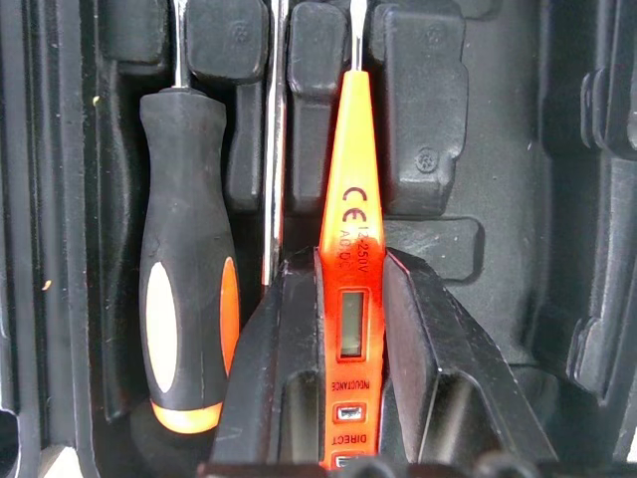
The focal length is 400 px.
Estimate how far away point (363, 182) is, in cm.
9.1
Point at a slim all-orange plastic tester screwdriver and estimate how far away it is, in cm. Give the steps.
Position in the image: (352, 239)
Edge pixels: (321, 234), (382, 234)
Size in pixels = 382 - 321 = 61 px
Physical size: about 1.4 cm
Distance from the camera = focal length * physical size / size in pixels = 400 * 1.4 / 61 = 9.2 cm
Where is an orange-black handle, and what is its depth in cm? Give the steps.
Position in the image: (189, 294)
Edge pixels: (182, 88), (193, 432)
Size in pixels = sqrt((193 - 182)^2 + (432 - 88)^2) = 344 px
Physical size: about 7.8 cm
Distance from the camera = focal length * physical size / size in pixels = 400 * 7.8 / 344 = 9.1 cm
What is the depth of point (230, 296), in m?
0.09
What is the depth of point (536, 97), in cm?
10.7
